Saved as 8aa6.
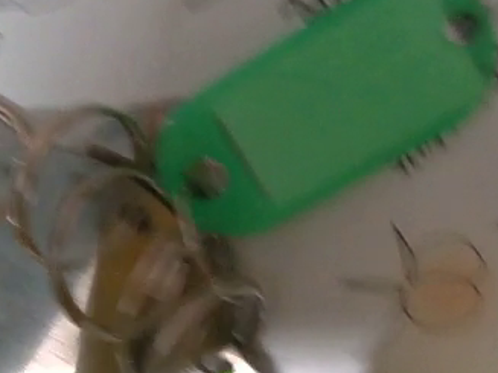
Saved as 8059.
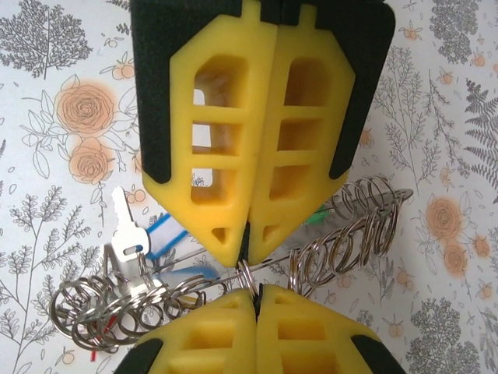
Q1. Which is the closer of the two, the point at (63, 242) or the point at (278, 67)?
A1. The point at (278, 67) is nearer.

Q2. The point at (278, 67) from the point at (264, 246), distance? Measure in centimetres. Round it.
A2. It's about 5 centimeters.

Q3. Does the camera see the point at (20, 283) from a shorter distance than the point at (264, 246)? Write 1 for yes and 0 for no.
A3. 0

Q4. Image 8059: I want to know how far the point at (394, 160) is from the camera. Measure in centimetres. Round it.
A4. The point at (394, 160) sits about 30 centimeters away.

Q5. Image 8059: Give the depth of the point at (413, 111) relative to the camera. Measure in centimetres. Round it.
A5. The depth is 31 centimeters.

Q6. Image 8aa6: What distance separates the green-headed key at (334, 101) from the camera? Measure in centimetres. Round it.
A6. Maybe 8 centimeters.

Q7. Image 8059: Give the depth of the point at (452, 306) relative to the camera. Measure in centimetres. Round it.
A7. 30 centimeters.

